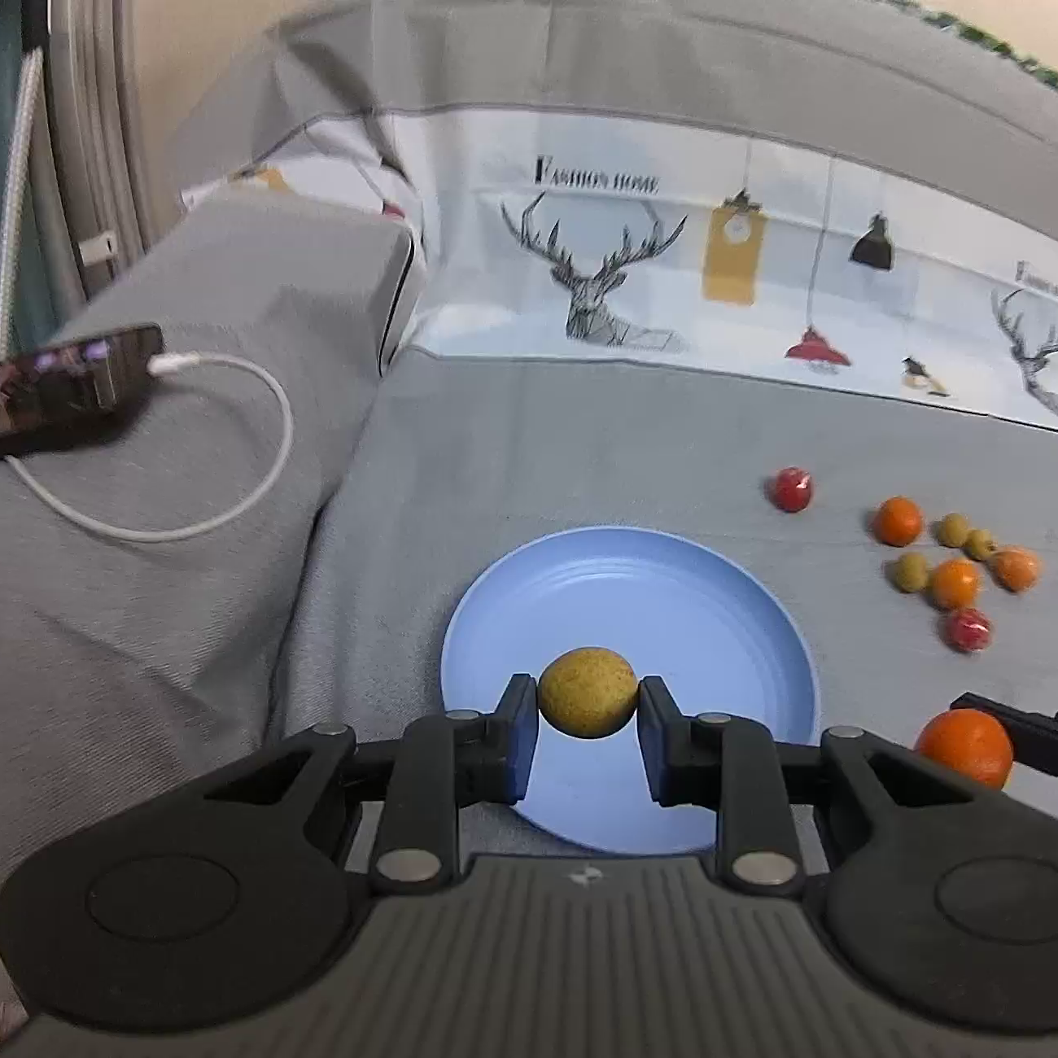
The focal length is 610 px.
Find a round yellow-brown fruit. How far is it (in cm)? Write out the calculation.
Position in the image: (586, 690)
Edges: (588, 647), (588, 739)
Apparent size = 739 - 647 = 92 px
True size ≈ 2.2 cm
Distance from the camera = focal length × true size / apparent size = 610 × 2.2 / 92 = 14.6 cm
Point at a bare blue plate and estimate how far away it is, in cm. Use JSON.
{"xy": [688, 602], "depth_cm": 35.7}
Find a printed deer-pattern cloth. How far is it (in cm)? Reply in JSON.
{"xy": [607, 270], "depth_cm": 59.5}
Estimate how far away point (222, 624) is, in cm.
20.3
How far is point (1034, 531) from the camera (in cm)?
46.6
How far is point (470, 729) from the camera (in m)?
0.102
